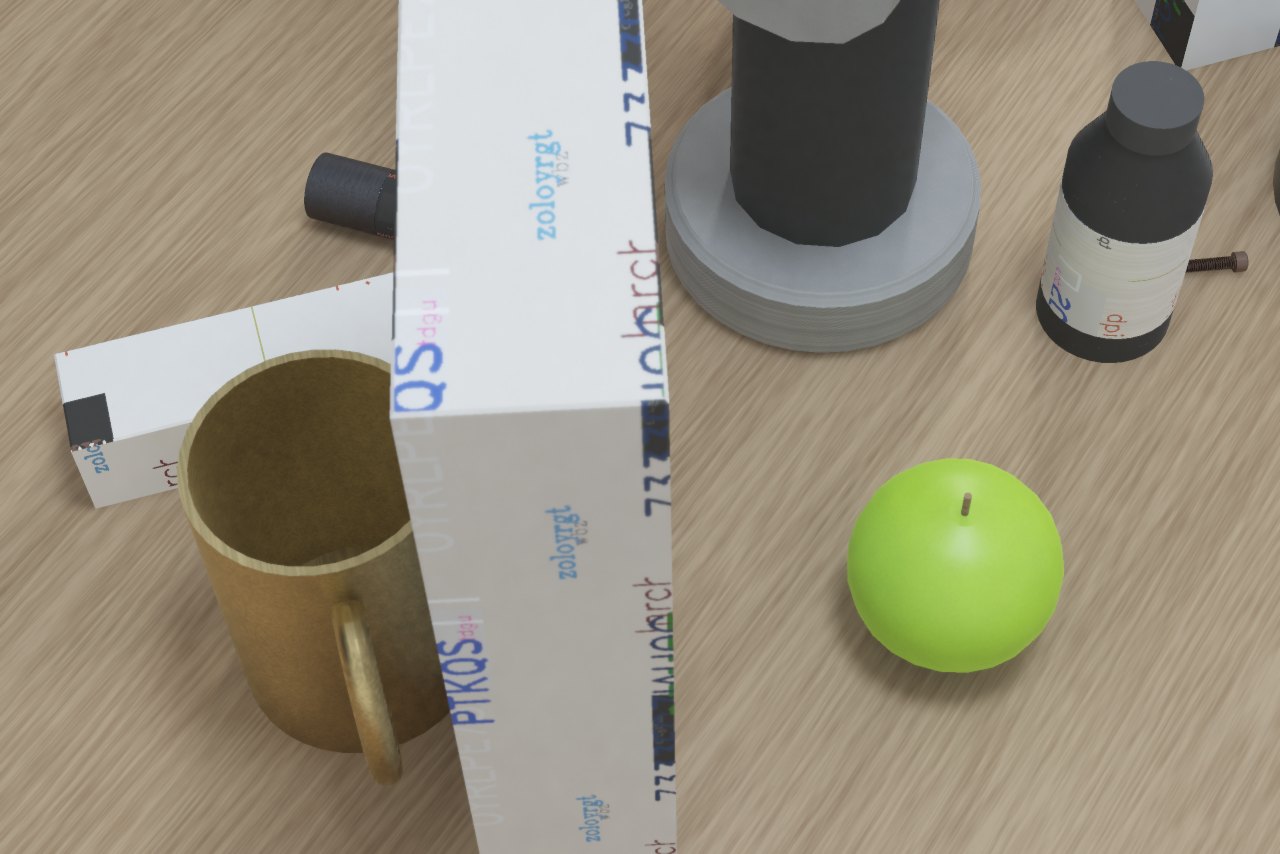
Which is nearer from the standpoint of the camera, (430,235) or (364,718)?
(430,235)

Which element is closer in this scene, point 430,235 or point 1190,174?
point 430,235

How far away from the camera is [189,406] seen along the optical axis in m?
0.742

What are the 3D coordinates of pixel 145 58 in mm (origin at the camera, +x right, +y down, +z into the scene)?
(-203, -151, 887)

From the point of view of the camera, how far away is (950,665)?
0.691 metres

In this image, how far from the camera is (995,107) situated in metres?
0.862

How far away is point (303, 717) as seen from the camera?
69.3cm

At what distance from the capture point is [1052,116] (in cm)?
85.9

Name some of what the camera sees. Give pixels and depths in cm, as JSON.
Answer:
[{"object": "bolt", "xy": [1221, 263], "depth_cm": 80.9}]

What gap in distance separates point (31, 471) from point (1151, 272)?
1.316 ft

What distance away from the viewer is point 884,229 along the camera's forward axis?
78.3 centimetres

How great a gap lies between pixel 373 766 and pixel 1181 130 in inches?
12.91

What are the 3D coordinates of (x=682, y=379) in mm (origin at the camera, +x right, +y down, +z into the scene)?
(16, -17, 791)

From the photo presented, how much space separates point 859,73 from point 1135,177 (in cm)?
9.9

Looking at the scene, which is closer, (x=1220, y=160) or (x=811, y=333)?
(x=811, y=333)

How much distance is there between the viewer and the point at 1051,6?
0.893 meters

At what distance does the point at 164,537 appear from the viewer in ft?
2.484

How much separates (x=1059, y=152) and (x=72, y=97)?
39.6 centimetres
